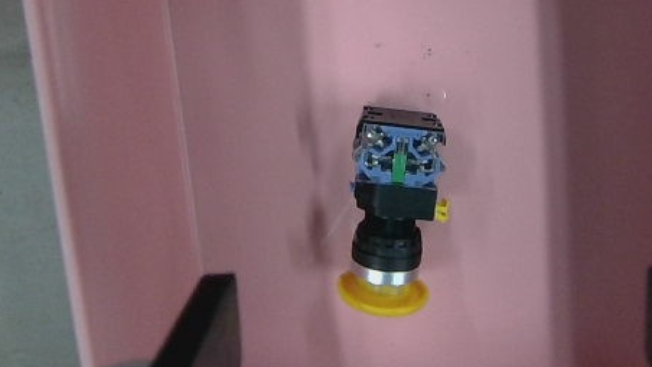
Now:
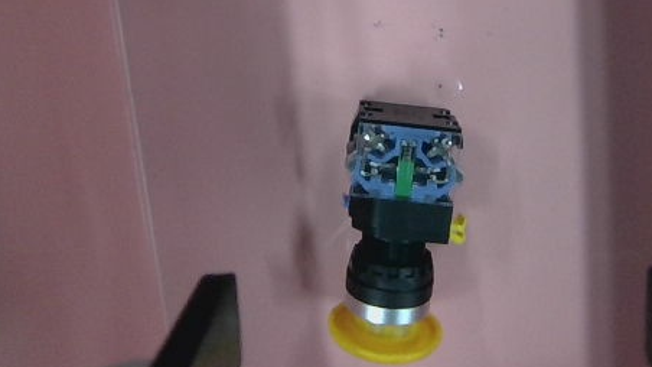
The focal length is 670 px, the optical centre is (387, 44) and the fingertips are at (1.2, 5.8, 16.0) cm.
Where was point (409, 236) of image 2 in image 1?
[403, 214]
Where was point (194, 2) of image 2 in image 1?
[231, 27]
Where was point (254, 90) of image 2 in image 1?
[278, 97]
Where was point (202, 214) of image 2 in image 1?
[235, 199]
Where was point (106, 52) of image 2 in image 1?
[161, 66]
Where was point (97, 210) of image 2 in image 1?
[157, 194]
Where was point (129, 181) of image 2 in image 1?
[177, 172]
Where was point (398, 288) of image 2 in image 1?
[394, 255]
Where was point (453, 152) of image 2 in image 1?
[438, 147]
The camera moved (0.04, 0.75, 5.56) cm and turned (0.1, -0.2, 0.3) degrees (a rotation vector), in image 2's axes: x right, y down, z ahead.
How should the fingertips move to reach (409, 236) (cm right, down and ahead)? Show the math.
Same point in image 1: (403, 214)
Lens distortion: small
Corrected for the turn = (403, 214) rotated by (-0.1, 0.2, -0.3) degrees = (406, 215)
Disparity in y = 215 − 236 = -21 px
Pixels from centre = 215 − 44 = 171 px
Depth = (focal length × move down − pixels from centre × move ahead) ÷ disparity = (670 × 0.75 − 171 × 5.56) ÷ (-21) = (502.5 − 950.76) ÷ (-21) = -448.26 ÷ (-21) = 21.3 cm
Right of the camera = (x − centre x) × depth ÷ focal length = (409 − 387) × 21.3 ÷ 670 = 0.7 cm
Down from the camera = (y − centre y) × depth ÷ focal length = (236 − 44) × 21.3 ÷ 670 = 6.1 cm
From the fingertips = (right, down, depth) − fingertips = (0.7, 6.1, 21.3) − (1.2, 5.8, 16.0) = (-0.5, 0.3, 5.3) cm
Would closing now pinch that exact spot? no
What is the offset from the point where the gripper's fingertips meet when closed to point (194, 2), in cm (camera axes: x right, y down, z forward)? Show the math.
Same point in image 1: (231, 27)
Lens distortion: small
Corrected for the turn = (231, 27) rotated by (-0.1, 0.2, -0.3) degrees = (233, 29)
Disparity in x = 233 − 194 = 39 px
Pixels from centre = 233 − 387 = -154 px
Depth = (focal length × move right − pixels from centre × move ahead) ÷ disparity = (670 × 0.04 − (-154) × 5.56) ÷ 39 = (26.8 − (-856.24)) ÷ 39 = 883.04 ÷ 39 = 22.6 cm
Right of the camera = (x − centre x) × depth ÷ focal length = (194 − 387) × 22.6 ÷ 670 = -6.5 cm
Down from the camera = (y − centre y) × depth ÷ focal length = (2 − 44) × 22.6 ÷ 670 = -1.4 cm
From the fingertips = (right, down, depth) − fingertips = (-6.5, -1.4, 22.6) − (1.2, 5.8, 16.0) = (-7.7, -7.2, 6.6) cm
Would closing now pinch that exact spot? no
